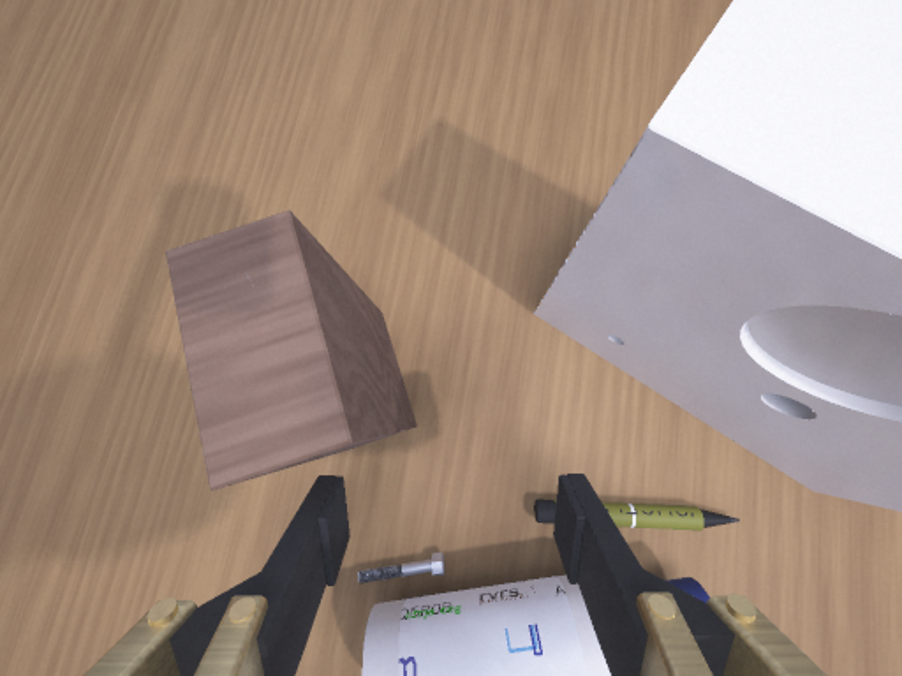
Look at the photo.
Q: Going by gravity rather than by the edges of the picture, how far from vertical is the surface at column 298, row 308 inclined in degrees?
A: 90
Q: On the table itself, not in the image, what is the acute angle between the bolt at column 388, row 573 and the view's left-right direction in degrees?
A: 10
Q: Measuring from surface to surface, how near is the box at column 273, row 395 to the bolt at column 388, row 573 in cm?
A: 6.1
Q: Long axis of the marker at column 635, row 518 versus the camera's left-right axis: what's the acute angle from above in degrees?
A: 2
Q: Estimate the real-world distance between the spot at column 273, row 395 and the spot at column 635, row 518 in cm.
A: 17.9
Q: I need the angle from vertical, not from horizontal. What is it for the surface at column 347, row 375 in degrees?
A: 0
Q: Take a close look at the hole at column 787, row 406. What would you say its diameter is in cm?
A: 1.6
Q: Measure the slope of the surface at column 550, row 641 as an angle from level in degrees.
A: 26
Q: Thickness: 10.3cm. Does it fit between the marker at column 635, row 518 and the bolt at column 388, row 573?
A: No
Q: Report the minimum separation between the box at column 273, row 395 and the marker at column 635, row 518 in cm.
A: 7.3
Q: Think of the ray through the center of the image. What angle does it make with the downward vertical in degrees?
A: 12
